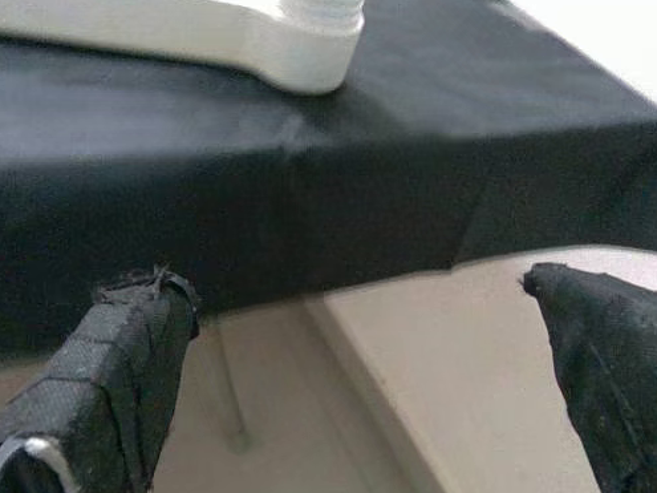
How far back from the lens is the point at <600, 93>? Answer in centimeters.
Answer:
36
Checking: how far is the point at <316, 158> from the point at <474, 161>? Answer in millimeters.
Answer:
95
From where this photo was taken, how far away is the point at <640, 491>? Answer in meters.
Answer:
0.07
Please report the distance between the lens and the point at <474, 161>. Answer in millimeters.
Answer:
281
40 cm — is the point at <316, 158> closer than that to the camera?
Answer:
Yes
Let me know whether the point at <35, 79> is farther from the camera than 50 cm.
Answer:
No
